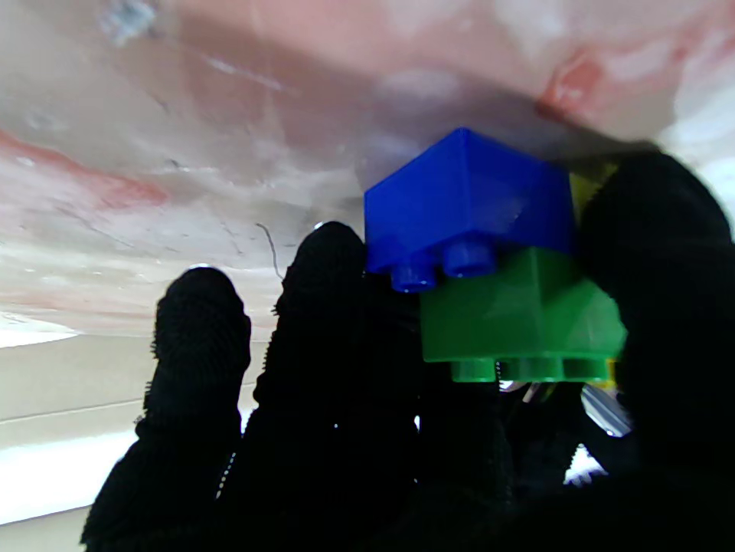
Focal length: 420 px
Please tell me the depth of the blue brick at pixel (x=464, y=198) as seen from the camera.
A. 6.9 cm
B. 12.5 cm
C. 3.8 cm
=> A. 6.9 cm
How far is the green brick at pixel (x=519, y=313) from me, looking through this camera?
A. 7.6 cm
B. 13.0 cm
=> A. 7.6 cm
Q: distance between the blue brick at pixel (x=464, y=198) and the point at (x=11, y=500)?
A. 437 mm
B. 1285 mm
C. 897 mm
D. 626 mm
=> A. 437 mm
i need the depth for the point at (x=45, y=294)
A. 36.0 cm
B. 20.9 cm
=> B. 20.9 cm
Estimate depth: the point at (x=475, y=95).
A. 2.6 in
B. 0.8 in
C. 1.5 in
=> A. 2.6 in
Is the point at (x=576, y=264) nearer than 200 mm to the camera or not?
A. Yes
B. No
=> A. Yes
